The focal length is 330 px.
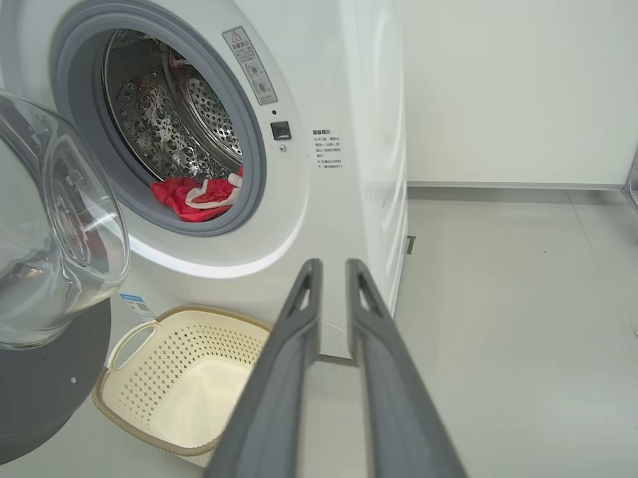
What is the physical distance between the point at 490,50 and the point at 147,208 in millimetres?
765

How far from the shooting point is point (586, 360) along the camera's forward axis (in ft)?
1.631

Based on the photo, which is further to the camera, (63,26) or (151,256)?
(151,256)

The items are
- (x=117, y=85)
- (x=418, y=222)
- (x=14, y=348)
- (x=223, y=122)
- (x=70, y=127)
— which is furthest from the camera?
(x=418, y=222)

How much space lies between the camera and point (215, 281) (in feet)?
1.792

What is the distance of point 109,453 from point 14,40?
2.111 ft

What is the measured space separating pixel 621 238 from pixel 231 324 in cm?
85.8

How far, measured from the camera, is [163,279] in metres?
0.592

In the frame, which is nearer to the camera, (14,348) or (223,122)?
(14,348)

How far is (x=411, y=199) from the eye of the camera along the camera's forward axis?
3.322 ft

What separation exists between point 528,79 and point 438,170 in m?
0.273

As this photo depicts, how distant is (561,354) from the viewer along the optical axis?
51.6cm

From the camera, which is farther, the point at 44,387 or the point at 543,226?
the point at 543,226

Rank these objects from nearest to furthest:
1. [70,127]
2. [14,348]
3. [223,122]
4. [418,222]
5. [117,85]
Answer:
[14,348], [70,127], [117,85], [223,122], [418,222]

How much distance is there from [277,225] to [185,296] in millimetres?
269

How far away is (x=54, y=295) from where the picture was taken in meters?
0.295

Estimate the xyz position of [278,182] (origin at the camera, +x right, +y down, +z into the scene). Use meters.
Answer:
(-0.053, -0.072, 0.423)

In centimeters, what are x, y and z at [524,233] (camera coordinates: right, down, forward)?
(50.0, -1.4, 78.9)

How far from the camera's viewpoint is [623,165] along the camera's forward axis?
2.458 ft

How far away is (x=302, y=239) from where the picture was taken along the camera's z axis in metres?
0.445

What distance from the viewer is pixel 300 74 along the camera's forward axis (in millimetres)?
333

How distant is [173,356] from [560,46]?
1.007m

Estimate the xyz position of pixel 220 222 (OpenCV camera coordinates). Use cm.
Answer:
(-14.8, -2.5, 49.2)
